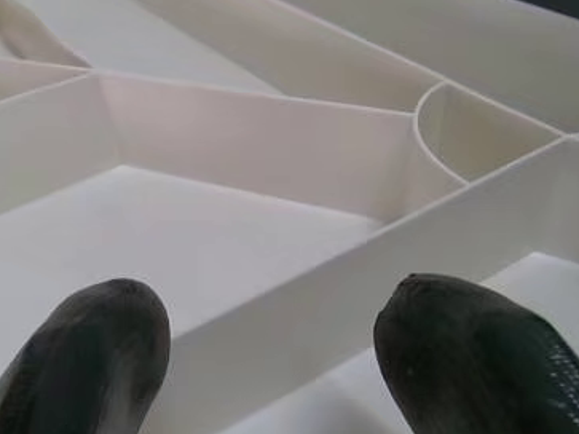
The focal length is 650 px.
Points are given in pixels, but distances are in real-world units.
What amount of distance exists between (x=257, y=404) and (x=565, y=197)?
84mm

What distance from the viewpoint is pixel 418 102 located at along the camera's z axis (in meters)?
0.18

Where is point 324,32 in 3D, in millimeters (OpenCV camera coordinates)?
(10, -56, 206)

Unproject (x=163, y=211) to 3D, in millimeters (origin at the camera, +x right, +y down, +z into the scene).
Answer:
(-37, -1, 186)

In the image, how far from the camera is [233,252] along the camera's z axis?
171 millimetres

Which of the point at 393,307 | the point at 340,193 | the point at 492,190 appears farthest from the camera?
the point at 340,193

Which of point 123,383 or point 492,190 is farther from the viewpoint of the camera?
point 492,190

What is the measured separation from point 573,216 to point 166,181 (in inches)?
4.37

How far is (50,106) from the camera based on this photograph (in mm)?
188

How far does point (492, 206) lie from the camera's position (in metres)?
0.15

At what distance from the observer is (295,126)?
180mm

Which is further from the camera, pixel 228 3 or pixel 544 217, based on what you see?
pixel 228 3

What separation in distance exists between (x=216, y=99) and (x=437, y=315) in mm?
121

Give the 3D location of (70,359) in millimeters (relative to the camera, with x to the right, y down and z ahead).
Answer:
(-24, 16, 69)

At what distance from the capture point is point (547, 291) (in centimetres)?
15.5

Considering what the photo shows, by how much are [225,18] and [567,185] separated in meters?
0.14

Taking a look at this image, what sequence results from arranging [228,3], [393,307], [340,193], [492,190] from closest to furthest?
[393,307] < [492,190] < [340,193] < [228,3]

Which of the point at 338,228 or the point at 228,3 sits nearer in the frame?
the point at 338,228

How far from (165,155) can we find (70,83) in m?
0.04

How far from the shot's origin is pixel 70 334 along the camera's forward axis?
0.242ft

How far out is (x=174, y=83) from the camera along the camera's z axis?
7.56 inches

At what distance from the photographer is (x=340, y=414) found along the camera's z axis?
0.13 meters
